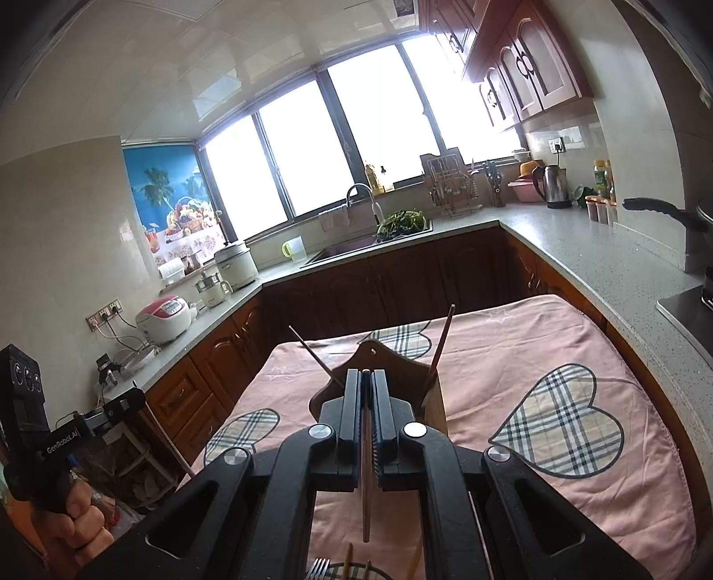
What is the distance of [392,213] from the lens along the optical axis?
180.4cm

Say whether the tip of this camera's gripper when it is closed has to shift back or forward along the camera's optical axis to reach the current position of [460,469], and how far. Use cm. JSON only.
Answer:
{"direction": "back", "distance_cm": 7.2}

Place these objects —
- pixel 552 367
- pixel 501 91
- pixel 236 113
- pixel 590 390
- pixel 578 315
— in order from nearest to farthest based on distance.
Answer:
pixel 590 390, pixel 552 367, pixel 578 315, pixel 501 91, pixel 236 113

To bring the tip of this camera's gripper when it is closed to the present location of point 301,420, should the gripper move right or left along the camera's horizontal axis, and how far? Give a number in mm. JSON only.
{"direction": "left", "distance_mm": 119}

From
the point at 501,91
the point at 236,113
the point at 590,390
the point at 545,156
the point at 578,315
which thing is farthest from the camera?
the point at 236,113

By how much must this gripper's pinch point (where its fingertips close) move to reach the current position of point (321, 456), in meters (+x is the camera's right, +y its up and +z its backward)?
(-0.013, -0.007, 0.059)

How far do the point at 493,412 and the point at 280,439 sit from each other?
14.64 inches

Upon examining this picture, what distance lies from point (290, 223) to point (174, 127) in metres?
1.418

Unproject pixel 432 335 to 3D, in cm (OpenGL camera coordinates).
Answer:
(15.8, -6.6, -60.9)

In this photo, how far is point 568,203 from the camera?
103.2 centimetres

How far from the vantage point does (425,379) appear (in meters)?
0.298

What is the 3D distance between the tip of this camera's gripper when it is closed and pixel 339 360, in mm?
529

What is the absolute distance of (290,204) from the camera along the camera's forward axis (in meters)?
2.166

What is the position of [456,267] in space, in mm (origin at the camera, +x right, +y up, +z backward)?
(485, 197, -1349)

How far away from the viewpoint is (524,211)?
47.13 inches

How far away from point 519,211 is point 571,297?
0.877 m

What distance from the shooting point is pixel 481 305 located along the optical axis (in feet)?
4.598

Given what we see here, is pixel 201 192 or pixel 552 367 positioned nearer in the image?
pixel 552 367

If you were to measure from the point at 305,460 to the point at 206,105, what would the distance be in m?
2.513

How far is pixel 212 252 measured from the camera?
2132 mm

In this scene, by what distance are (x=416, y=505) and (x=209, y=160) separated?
291.5 cm

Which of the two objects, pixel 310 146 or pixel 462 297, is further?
pixel 310 146

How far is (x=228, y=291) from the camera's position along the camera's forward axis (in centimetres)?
166.2

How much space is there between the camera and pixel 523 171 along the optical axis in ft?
4.449

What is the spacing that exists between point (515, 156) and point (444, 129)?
0.558 metres

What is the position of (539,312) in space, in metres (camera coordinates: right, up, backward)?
(0.395, -0.013, -0.522)

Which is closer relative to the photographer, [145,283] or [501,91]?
[501,91]
